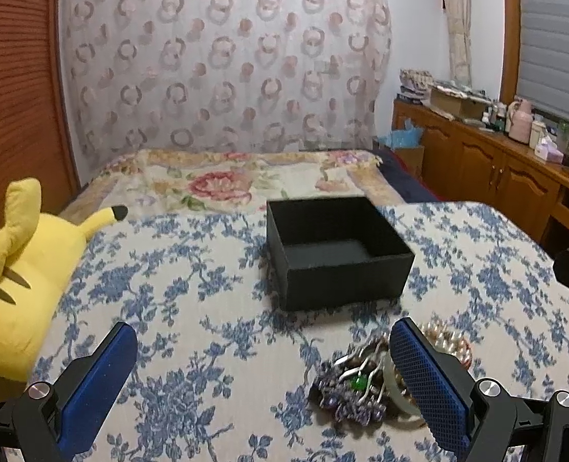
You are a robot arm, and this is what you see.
The z-distance from the camera to point (235, 79) is 193.6 centimetres.
The estimated depth of point (212, 59) from the camera is 183.1 centimetres.
Between point (218, 156) and point (404, 348), the one more in the foreground is point (404, 348).
The camera is separated from point (253, 362) by 24.6 centimetres.
Point (329, 376) is at a depth of 21.0 centimetres.
Point (175, 361) lies at roughly 24.0 centimetres from the camera.
